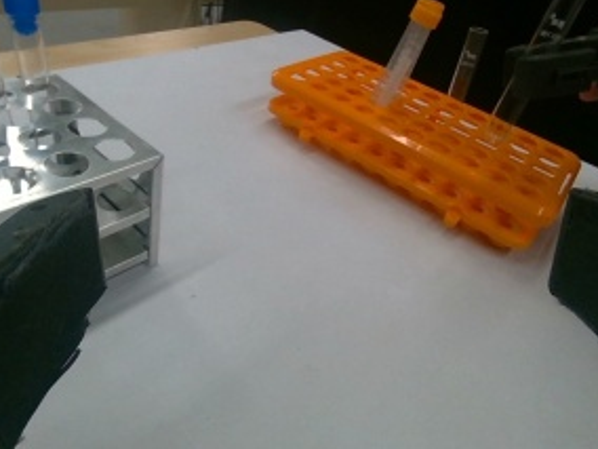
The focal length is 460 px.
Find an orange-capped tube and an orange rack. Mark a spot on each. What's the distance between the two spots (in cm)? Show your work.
Orange-capped tube: at (428, 9), depth: about 33.0 cm
Orange rack: at (495, 184), depth: about 31.1 cm
Gap in the image plane: about 13.3 cm
Depth gap = 33.0 - 31.1 = 1.9 cm
Straight-line distance = sqrt(gap in the image plane^2 + depth gap^2) = sqrt(13.3^2 + 1.9^2) = 13.4 cm
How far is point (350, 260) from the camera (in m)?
0.298
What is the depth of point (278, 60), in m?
0.549
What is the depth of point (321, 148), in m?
0.401
